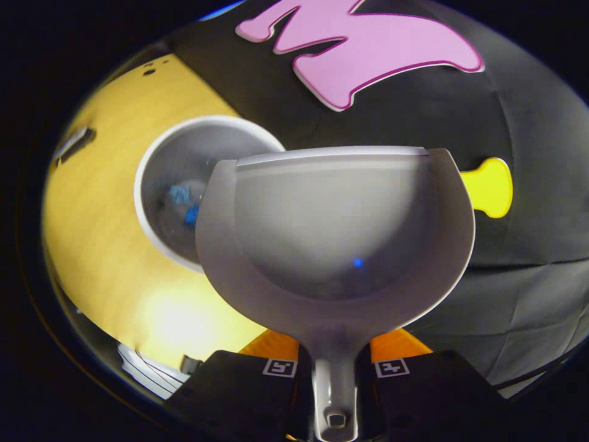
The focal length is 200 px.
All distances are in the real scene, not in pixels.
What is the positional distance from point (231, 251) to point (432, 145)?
12.89 inches

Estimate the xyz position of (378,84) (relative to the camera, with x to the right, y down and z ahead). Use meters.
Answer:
(0.111, -0.238, 0.208)

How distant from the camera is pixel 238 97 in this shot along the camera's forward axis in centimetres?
42.3

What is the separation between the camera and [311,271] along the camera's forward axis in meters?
0.144

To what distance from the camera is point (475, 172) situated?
0.205 metres

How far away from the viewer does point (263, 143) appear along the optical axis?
0.267m

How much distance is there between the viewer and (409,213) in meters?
0.134

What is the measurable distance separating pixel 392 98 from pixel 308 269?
29.6cm

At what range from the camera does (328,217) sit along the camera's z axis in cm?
14.8

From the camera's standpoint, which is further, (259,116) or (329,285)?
(259,116)

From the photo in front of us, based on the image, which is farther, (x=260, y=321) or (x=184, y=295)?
(x=184, y=295)

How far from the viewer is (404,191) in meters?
0.136

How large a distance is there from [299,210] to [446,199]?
12.1 cm

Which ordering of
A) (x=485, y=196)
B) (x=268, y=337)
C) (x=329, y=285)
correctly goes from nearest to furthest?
(x=268, y=337) → (x=329, y=285) → (x=485, y=196)

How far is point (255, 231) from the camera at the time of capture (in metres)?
0.160

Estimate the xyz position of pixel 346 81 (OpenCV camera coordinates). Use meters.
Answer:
(0.068, -0.257, 0.231)

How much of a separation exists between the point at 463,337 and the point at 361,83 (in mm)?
852

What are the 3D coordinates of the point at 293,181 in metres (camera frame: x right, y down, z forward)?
(-0.001, -0.036, 0.157)

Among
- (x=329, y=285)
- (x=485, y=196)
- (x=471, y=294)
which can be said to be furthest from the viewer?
(x=471, y=294)

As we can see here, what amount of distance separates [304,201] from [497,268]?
0.565 m

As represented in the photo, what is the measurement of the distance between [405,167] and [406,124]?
18.5cm

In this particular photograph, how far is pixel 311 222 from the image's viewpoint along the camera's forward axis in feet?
0.495

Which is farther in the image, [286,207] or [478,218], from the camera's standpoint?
[478,218]
